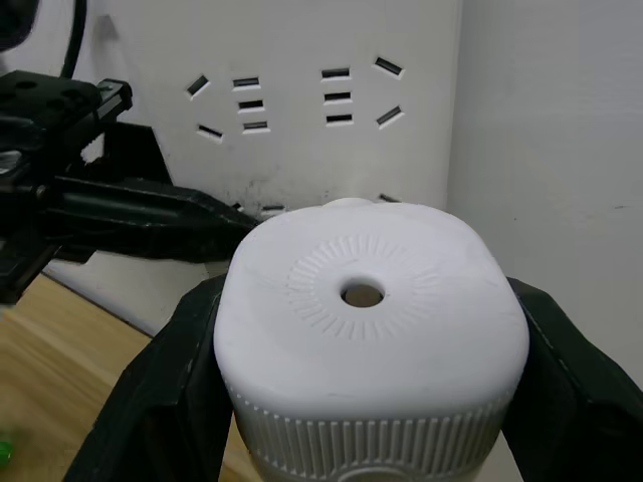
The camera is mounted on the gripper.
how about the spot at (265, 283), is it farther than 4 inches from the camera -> no
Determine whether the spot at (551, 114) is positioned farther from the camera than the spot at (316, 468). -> yes
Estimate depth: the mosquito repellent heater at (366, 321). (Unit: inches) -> 3
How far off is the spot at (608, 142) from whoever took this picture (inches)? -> 5
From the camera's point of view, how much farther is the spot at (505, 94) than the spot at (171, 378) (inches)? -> 3
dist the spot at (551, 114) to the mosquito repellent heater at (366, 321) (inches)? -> 5
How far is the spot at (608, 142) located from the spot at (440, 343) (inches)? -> 5
